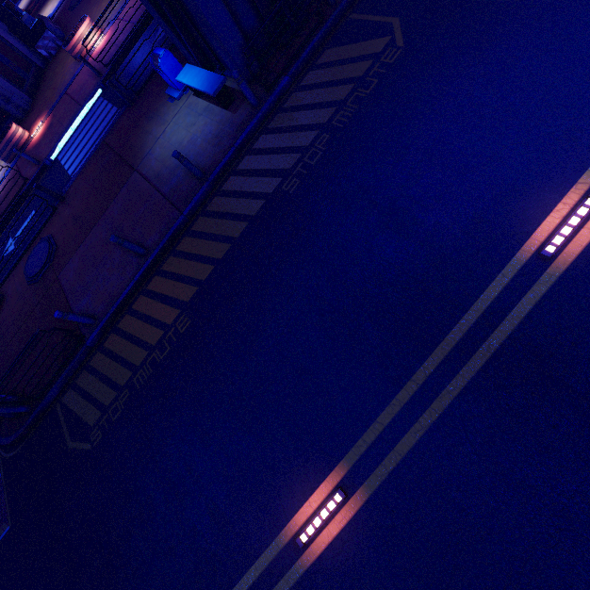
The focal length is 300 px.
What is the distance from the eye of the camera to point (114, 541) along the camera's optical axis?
695 centimetres

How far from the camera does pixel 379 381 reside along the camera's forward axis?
535cm

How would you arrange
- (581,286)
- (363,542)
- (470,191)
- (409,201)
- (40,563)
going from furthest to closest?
(40,563), (409,201), (470,191), (363,542), (581,286)

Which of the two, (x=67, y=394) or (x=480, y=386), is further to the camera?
(x=67, y=394)

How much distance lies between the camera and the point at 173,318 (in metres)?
8.19

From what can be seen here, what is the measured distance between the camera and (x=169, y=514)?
6506 mm

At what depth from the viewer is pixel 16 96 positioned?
18912mm

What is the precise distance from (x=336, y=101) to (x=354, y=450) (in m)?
8.09

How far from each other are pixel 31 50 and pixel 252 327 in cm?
2720

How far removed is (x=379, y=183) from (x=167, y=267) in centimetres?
631

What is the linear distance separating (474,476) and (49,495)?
34.9 ft

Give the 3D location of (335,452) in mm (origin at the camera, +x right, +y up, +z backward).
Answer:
(712, -2797, -5339)

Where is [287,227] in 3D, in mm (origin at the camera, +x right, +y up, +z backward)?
(-169, 1630, -7298)

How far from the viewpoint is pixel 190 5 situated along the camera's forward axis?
25.4 ft

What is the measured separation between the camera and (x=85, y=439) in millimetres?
8390

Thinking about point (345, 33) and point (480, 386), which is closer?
point (480, 386)

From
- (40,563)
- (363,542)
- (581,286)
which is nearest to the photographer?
(581,286)

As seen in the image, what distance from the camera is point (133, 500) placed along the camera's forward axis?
7.04m

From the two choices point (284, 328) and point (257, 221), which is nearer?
point (284, 328)

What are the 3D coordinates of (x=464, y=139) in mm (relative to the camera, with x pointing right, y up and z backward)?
(3335, 3054, -5920)

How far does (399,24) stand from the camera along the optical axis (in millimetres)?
7557

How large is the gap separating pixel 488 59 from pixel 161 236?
9.10 meters

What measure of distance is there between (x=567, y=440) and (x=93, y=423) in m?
10.4
